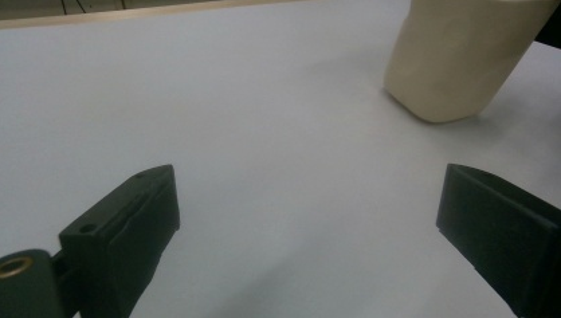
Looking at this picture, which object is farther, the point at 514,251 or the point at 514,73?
the point at 514,73

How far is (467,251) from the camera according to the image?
3.25 inches

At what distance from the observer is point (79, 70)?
0.273 meters

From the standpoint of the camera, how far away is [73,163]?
0.190 meters

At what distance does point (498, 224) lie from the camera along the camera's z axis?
0.072 meters

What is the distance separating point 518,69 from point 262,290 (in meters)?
0.451

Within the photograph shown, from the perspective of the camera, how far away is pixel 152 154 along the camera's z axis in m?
0.203

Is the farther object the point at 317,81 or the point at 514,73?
the point at 514,73

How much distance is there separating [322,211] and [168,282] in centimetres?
9.6

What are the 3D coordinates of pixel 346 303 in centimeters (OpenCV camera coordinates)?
(3.3, 7.2, 14.5)

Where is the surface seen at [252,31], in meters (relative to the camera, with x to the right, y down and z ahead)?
(-0.036, -0.169, 0.384)

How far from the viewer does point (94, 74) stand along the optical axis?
27.1cm

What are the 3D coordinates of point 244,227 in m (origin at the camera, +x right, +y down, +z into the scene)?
(-0.021, 0.040, 0.170)

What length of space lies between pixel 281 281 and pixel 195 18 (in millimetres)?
376

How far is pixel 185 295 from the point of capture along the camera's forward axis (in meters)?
0.139

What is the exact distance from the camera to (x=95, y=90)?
25.2 cm

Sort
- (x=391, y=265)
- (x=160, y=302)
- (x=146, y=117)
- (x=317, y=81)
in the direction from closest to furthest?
(x=160, y=302), (x=391, y=265), (x=146, y=117), (x=317, y=81)

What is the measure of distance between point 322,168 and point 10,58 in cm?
31.1

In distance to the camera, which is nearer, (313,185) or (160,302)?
(160,302)

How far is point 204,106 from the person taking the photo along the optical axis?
0.251 metres

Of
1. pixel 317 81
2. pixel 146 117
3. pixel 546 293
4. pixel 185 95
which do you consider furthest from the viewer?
pixel 317 81

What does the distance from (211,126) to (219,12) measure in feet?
0.880
